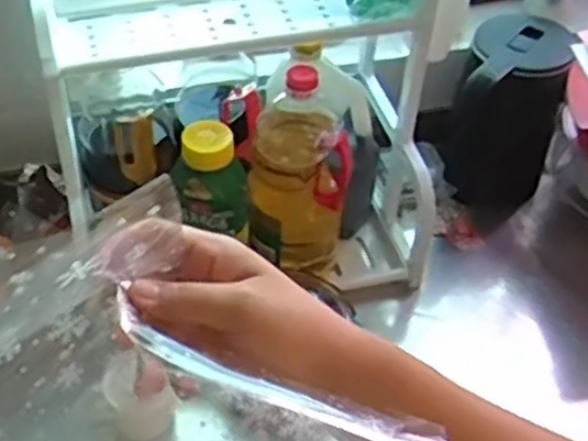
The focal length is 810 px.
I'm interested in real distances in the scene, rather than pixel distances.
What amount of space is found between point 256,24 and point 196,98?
105 millimetres

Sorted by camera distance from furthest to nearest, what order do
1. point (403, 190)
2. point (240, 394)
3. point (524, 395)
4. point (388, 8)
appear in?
point (403, 190) > point (524, 395) > point (388, 8) > point (240, 394)

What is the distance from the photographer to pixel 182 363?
15.73 inches

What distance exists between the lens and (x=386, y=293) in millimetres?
985

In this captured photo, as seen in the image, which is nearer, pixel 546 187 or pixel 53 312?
pixel 53 312

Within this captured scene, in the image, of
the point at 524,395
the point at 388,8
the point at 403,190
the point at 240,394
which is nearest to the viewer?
the point at 240,394

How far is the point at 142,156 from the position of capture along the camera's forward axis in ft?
2.826

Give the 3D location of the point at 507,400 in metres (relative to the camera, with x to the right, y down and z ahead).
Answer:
(0.229, 0.195, 0.903)

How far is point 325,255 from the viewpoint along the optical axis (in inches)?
39.12

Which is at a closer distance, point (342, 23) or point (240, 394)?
point (240, 394)

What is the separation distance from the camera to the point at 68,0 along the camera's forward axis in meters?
0.829

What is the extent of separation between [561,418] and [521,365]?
67 millimetres

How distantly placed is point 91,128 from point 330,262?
0.331 meters

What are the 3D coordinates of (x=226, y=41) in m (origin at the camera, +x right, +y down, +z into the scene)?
(-0.067, -0.178, 0.798)

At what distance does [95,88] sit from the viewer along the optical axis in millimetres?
840

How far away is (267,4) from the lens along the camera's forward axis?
852 millimetres

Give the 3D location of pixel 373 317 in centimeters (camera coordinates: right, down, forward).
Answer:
(10.6, 13.1, 111.2)

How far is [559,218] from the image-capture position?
1035mm

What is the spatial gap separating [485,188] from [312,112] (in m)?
0.402

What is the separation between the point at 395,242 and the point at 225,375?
2.045 ft

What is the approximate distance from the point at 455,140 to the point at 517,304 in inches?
10.08

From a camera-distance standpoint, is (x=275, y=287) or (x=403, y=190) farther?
(x=403, y=190)

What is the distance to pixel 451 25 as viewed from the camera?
108.0 centimetres
